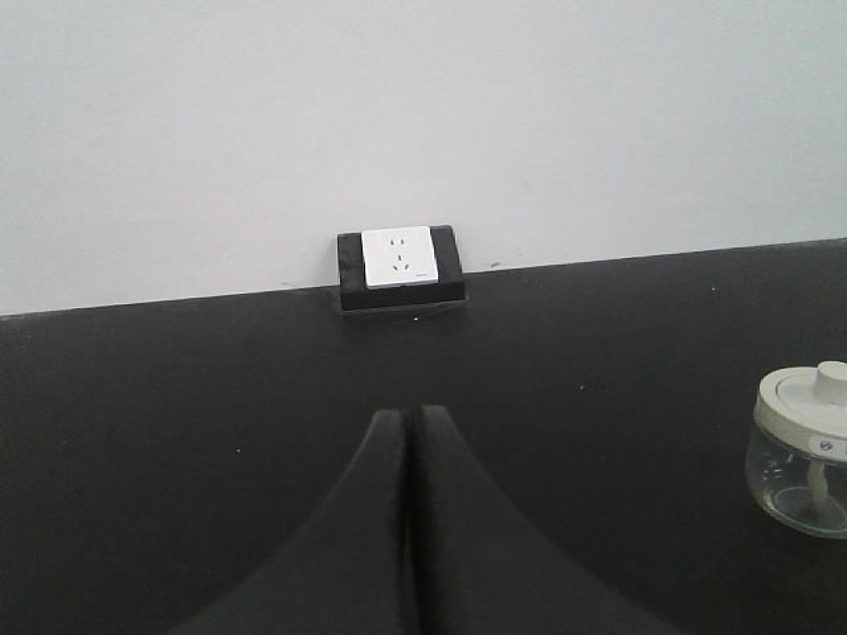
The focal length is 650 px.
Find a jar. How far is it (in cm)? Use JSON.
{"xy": [802, 449], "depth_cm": 36.5}
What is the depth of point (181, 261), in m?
0.800
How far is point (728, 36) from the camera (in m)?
0.766
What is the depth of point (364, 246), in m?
0.779
